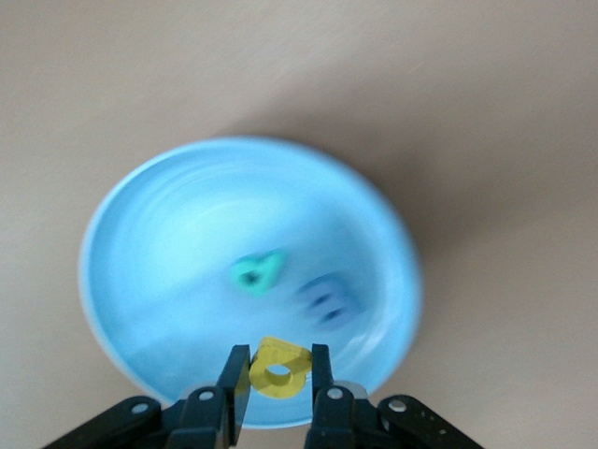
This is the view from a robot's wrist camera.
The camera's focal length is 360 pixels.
Which one is closer up, the point at x=217, y=114 or the point at x=501, y=415? The point at x=217, y=114
From the blue plate @ x=159, y=235, how far is the point at x=501, y=415, in centimeters? A rough figure will do. 28cm
Give me the depth of the blue plate @ x=159, y=235. Give it in centimeters. A rough figure will do. 22cm
Which is the far one, the point at x=429, y=229 or the point at x=304, y=426? The point at x=304, y=426
Taking 10cm as the threshold, is the point at x=326, y=180 beyond it from the camera? True or false? True
How far off is the point at x=23, y=50 from whoever took this picture, in centimeters? A rough figure will do. 19cm
At what distance from the camera does the point at x=518, y=134 appear, in centimeters? A rough figure will do. 20cm
